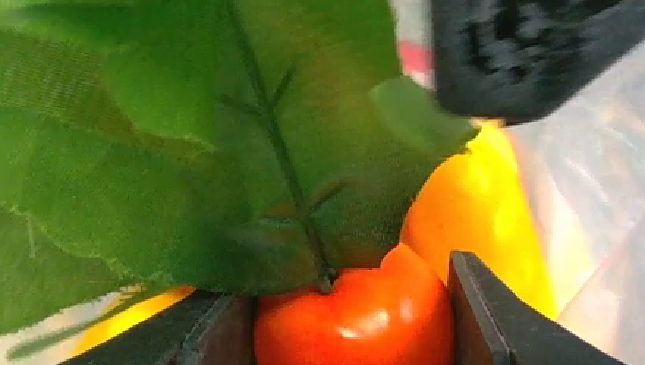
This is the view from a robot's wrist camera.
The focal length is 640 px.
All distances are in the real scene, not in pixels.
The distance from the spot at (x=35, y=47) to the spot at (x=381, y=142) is 49 mm.
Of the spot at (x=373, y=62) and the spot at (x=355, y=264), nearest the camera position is the spot at (x=373, y=62).
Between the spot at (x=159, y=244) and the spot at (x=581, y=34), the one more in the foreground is the spot at (x=581, y=34).
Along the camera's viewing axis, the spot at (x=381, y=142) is 101 mm out.
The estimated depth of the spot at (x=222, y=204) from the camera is 100 mm.
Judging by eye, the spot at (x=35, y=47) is 84 mm from the camera.
